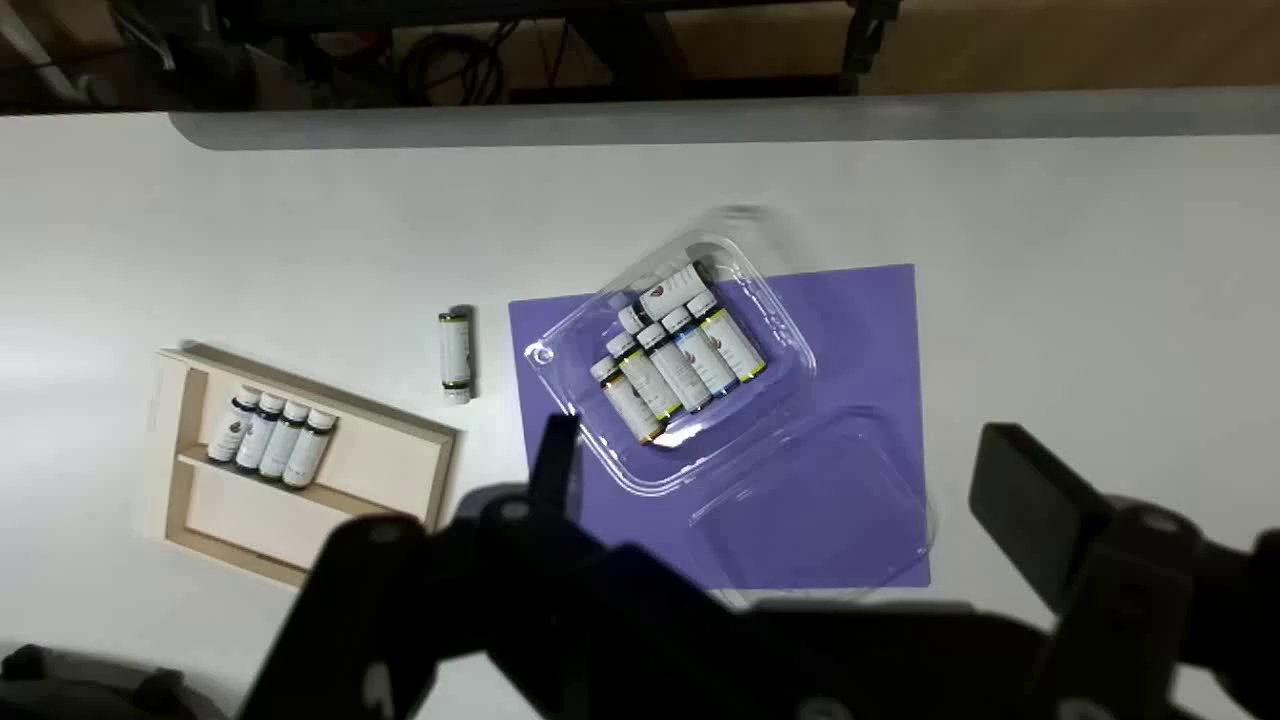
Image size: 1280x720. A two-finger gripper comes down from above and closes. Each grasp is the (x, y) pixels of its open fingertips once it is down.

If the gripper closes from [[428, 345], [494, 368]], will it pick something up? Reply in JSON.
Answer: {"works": true}

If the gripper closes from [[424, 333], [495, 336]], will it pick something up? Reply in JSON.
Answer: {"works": true}

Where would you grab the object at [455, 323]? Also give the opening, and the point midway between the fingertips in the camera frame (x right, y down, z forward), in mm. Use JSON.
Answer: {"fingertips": [[437, 357], [482, 358]], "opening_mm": 41, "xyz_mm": [-160, -4, 634]}

